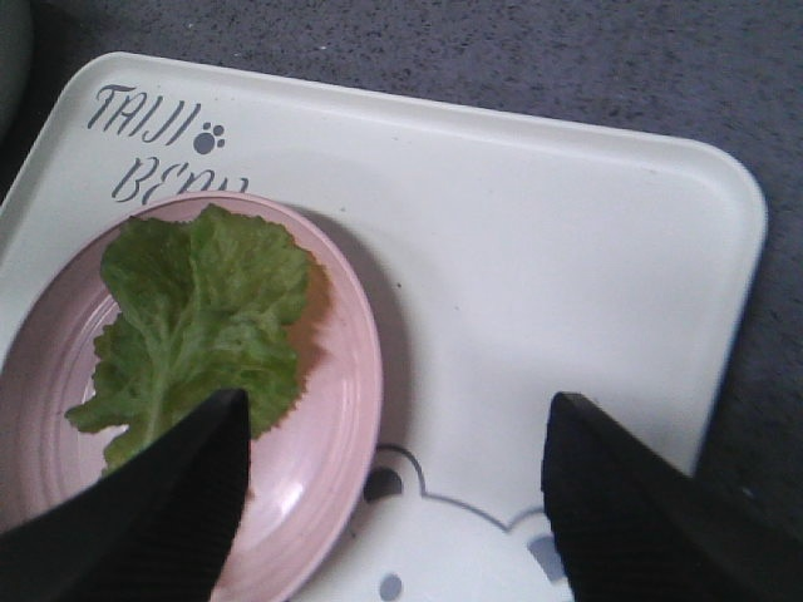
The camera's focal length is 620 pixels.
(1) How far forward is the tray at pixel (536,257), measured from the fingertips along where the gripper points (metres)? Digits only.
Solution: 0.149
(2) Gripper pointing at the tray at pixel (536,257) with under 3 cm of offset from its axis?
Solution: no
